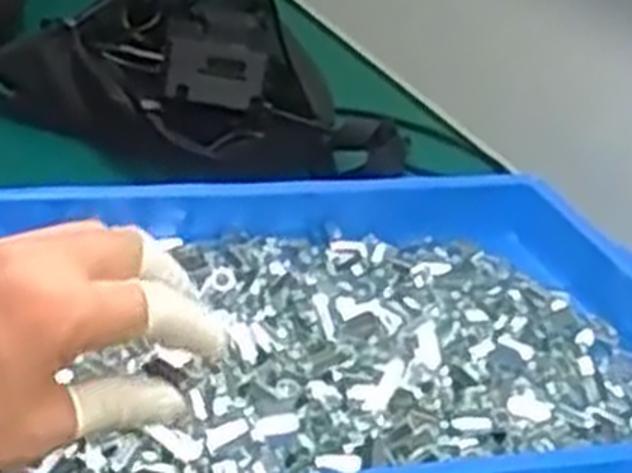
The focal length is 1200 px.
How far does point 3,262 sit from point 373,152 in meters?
0.457

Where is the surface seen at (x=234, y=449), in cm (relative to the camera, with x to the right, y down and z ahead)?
(-3.8, 9.9, 55.2)

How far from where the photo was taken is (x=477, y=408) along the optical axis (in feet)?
2.039

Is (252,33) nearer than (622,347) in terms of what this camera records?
No

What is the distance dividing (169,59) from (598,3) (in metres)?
0.297

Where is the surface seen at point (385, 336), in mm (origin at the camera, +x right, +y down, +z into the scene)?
(37, 53, 639)

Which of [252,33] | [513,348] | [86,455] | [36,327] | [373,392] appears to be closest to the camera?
[36,327]

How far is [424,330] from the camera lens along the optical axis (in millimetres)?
655

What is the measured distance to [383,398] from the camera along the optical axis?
1.986 feet

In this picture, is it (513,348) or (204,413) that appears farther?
(513,348)

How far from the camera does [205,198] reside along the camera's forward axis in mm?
743

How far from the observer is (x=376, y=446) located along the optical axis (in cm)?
57.4

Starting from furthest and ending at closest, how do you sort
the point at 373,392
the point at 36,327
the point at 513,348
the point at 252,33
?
the point at 252,33 > the point at 513,348 > the point at 373,392 > the point at 36,327

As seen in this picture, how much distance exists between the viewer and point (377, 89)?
1051 millimetres

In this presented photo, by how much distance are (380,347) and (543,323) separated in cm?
12.2

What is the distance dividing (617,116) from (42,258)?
513 mm

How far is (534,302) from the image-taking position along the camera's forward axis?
2.371ft

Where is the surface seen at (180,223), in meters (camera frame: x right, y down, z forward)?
(-0.086, -0.008, 0.751)

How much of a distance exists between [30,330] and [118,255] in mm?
51

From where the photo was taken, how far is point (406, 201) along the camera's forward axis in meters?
0.802

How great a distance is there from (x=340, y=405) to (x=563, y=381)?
137 mm

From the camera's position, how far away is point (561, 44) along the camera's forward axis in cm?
88.3
